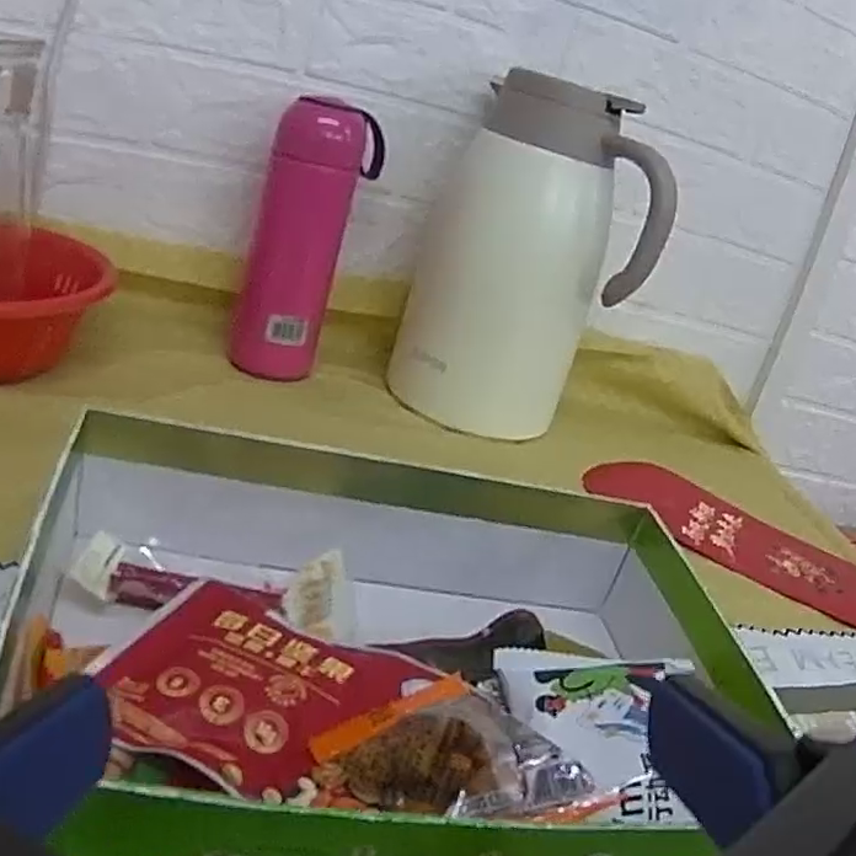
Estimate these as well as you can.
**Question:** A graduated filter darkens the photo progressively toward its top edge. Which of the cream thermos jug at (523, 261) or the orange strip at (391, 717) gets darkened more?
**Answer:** the cream thermos jug

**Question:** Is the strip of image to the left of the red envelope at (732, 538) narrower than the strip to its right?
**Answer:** no

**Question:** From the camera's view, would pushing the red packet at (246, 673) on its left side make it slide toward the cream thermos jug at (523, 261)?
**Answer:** yes

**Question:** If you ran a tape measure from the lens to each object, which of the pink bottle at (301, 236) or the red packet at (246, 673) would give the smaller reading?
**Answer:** the red packet

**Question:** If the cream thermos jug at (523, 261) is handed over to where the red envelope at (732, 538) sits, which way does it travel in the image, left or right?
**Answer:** right

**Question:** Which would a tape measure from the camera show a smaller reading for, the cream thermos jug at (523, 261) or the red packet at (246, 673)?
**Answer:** the red packet

